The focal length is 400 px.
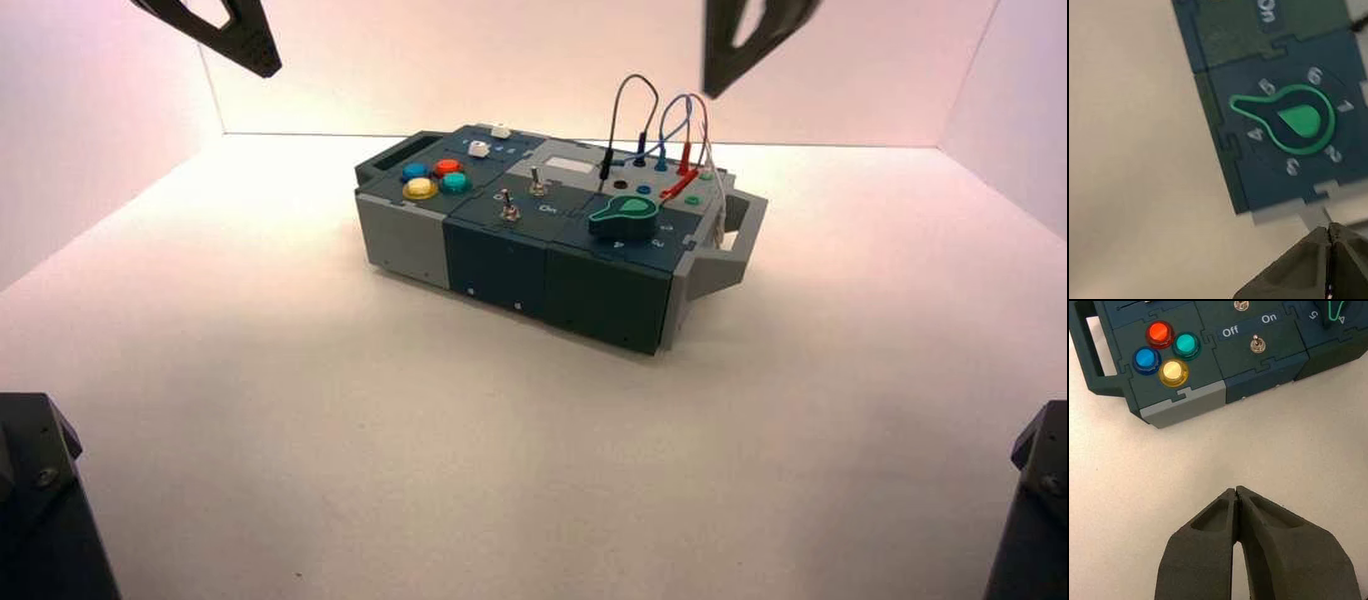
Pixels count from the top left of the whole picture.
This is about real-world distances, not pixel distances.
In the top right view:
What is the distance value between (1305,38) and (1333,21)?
2.0cm

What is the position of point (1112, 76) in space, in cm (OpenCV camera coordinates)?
(-9.0, -6.3, 38.1)

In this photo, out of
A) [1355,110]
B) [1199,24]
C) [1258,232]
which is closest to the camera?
[1355,110]

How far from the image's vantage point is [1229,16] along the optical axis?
266mm

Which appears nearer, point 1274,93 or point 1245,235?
point 1274,93

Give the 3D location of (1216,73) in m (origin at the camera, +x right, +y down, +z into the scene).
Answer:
(0.001, -0.050, 0.269)

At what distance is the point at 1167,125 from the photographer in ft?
1.22

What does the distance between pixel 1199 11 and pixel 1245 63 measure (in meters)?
0.04

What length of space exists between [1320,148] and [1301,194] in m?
0.03

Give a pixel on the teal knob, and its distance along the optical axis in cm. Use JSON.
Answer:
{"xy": [1293, 120], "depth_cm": 23.8}

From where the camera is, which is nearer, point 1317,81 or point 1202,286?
point 1317,81

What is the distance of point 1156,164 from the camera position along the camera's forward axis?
37.5cm

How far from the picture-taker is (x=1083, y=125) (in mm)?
390

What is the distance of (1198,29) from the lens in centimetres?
27.2

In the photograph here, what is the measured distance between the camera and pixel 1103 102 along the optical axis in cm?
38.4

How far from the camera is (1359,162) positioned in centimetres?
24.9

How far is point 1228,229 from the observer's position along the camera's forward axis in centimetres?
36.1

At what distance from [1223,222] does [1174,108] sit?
10.9cm
